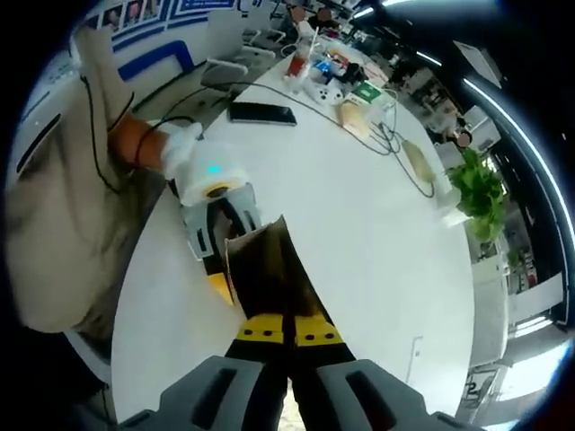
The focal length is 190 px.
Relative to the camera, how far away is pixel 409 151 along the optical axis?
0.671m

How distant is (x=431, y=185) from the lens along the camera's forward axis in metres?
0.683

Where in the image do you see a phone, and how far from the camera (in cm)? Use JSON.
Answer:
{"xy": [260, 113], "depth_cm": 38.7}

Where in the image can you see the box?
(260, 269)

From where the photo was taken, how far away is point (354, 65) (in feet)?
2.302

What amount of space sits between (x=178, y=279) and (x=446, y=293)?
708 mm

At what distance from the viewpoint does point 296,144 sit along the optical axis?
0.400 metres

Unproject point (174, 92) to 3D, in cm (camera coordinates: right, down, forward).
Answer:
(-120.4, -129.6, 129.0)

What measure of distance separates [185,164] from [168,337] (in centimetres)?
20.9

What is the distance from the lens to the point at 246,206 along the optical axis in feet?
0.752

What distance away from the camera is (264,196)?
31.3cm

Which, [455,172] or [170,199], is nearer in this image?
[170,199]

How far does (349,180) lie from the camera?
42.4cm

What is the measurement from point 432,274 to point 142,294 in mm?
662

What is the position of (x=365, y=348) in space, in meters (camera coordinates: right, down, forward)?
(0.125, 0.229, 0.272)

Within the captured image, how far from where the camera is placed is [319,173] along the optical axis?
391 mm

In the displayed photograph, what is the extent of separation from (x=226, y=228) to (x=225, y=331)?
144mm

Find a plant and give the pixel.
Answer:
[481, 193]

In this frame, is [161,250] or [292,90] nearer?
[161,250]

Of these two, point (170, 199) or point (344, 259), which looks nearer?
point (170, 199)
